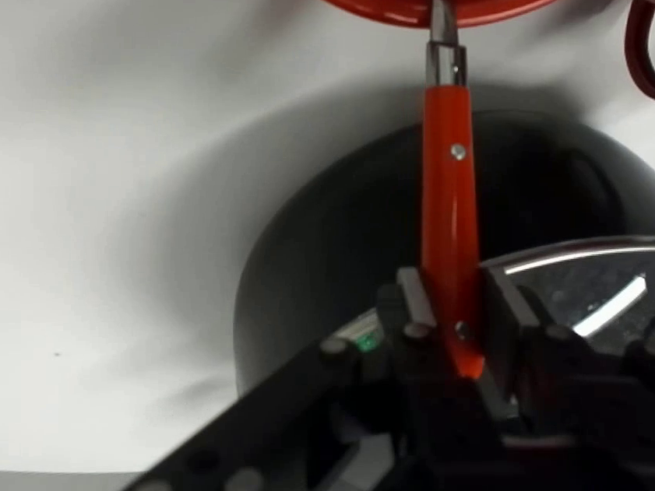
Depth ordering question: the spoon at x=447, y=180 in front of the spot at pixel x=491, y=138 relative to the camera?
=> yep
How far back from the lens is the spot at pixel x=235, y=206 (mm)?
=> 285 mm
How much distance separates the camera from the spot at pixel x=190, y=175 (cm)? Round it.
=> 27 cm
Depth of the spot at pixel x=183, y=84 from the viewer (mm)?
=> 235 mm
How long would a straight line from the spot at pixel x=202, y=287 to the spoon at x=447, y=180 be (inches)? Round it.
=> 8 in
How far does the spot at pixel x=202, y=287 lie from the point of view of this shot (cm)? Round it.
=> 32 cm
